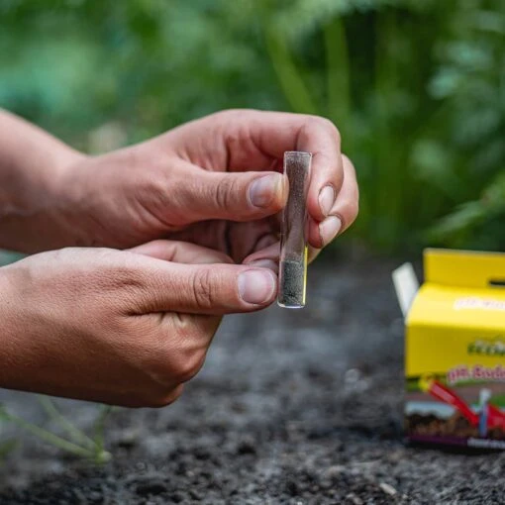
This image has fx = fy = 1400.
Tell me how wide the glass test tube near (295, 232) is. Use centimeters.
1.0 cm.
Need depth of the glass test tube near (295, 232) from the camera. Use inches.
25.4 in.
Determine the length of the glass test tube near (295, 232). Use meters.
0.072 m.
